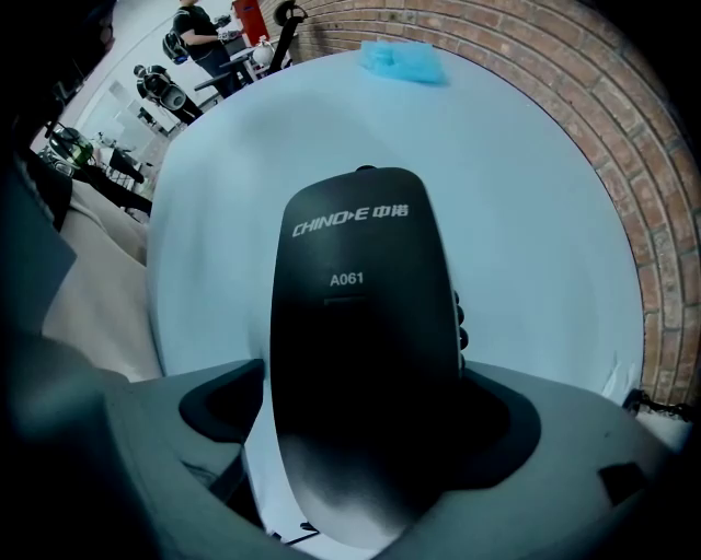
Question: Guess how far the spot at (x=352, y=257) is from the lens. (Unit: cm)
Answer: ~8.8 cm

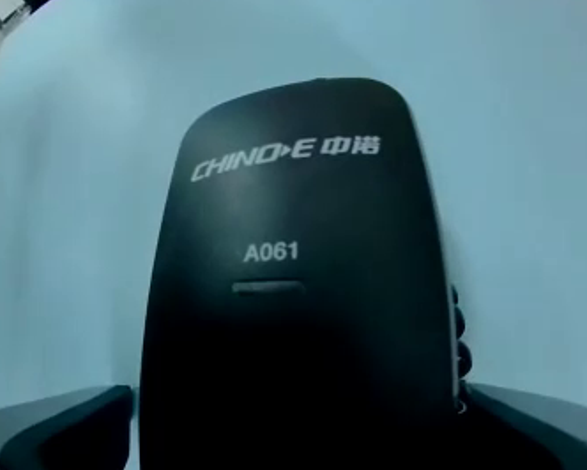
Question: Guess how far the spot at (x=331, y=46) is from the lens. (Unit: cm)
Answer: ~13.8 cm

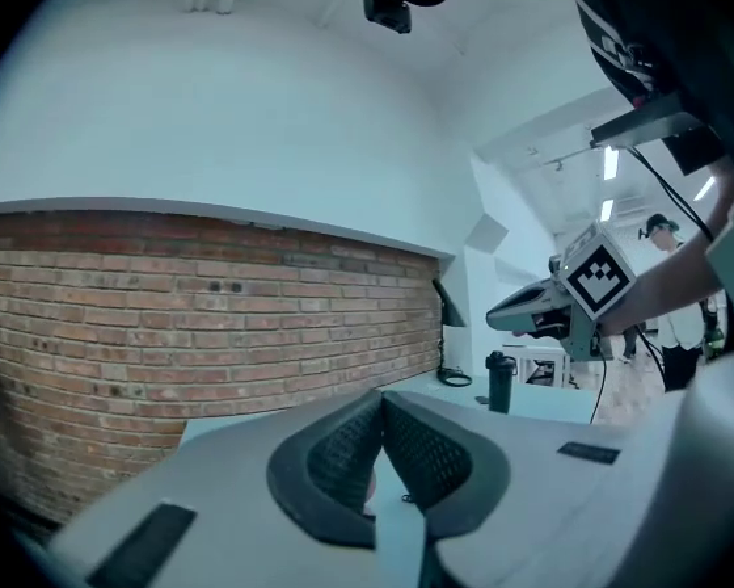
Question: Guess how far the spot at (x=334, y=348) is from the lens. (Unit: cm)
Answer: ~77.2 cm

